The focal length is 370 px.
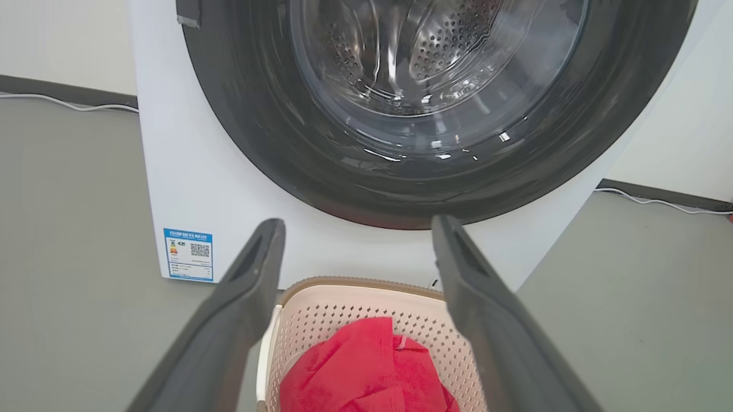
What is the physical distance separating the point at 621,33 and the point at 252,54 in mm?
375

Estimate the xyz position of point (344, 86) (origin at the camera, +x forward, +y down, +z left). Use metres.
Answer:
(0.428, -0.143, 0.026)

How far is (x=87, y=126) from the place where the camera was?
34.56 inches

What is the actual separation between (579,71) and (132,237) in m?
0.737

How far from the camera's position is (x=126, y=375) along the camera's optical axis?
0.500m

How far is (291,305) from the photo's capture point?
0.492 metres

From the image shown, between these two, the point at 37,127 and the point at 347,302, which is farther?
the point at 37,127

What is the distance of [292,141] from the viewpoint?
0.420 m

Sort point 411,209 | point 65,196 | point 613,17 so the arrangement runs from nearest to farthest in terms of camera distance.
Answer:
point 613,17 < point 411,209 < point 65,196

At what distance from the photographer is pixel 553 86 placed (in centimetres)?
39.9

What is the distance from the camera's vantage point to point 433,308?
0.551 m

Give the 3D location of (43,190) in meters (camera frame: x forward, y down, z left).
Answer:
(0.698, -0.029, 0.634)

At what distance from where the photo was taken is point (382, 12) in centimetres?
38.8

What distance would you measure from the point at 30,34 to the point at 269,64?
2.975ft

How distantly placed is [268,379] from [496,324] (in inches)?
15.57

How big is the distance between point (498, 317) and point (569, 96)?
0.412 m

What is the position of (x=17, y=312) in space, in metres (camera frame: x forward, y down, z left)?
(0.523, 0.156, 0.505)

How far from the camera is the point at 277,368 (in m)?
0.459

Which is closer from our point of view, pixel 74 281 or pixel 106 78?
pixel 74 281

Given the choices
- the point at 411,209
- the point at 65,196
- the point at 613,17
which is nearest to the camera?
the point at 613,17

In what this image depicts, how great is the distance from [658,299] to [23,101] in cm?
163.5

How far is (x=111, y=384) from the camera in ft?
1.599

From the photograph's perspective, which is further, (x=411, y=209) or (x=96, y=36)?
(x=96, y=36)
